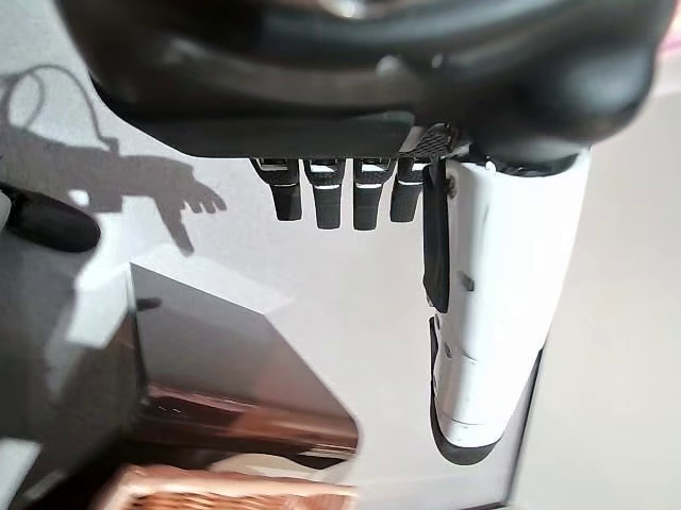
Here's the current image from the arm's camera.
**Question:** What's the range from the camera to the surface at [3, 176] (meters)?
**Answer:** 0.525 m

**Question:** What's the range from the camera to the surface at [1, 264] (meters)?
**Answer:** 0.535 m

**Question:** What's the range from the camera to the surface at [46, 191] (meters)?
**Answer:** 0.556 m

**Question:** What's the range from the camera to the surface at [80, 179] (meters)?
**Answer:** 0.584 m

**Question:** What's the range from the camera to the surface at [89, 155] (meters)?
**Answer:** 0.588 m

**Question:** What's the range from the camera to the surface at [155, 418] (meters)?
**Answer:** 0.286 m

